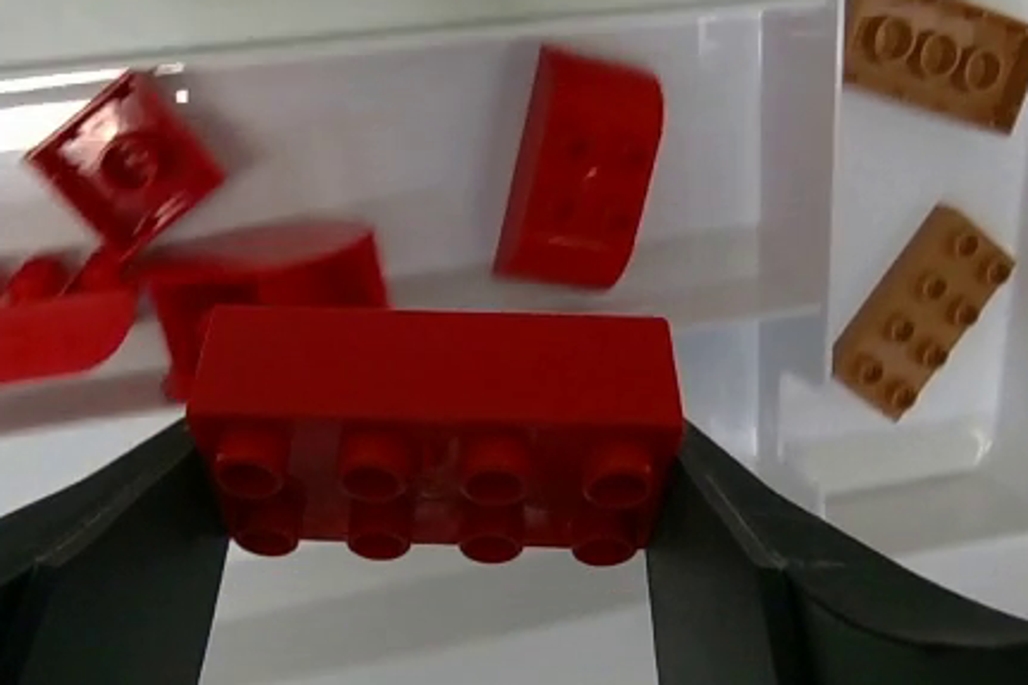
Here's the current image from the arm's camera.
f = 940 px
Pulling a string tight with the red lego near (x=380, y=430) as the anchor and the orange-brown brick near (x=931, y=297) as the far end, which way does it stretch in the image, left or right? right
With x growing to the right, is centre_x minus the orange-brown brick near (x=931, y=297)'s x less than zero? yes
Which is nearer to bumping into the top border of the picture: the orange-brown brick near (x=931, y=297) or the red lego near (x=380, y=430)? the orange-brown brick
